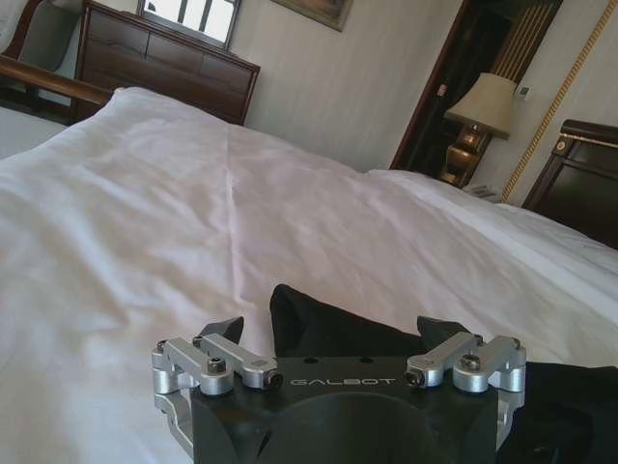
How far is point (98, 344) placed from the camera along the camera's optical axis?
24.8cm

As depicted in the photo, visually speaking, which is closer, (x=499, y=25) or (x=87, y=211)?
(x=87, y=211)

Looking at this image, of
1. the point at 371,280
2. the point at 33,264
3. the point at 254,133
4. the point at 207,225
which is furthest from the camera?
the point at 254,133

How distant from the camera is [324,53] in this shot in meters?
3.23

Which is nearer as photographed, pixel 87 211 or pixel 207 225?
pixel 87 211

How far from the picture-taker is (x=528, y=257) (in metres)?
0.98

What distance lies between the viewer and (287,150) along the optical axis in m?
1.24

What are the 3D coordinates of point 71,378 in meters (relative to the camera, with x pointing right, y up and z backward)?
(-0.139, -0.082, -0.220)

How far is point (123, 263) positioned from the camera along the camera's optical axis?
1.133ft

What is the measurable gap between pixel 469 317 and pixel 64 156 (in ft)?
2.06

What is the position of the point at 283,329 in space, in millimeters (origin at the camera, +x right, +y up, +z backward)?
(-23, -77, -319)

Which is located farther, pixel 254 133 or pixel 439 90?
pixel 439 90

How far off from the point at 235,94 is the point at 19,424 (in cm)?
284.3

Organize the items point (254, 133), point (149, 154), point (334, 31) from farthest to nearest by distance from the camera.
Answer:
1. point (334, 31)
2. point (254, 133)
3. point (149, 154)

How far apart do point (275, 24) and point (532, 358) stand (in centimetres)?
321.4

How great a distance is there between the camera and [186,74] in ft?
8.65

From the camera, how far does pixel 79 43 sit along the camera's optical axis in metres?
2.42

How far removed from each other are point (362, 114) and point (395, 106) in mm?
330

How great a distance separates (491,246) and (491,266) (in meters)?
0.21

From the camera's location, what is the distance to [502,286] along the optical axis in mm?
738

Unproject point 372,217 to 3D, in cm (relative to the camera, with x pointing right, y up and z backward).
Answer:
(13.6, 4.5, -85.2)

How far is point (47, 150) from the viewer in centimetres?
54.1

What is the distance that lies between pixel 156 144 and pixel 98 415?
656 mm
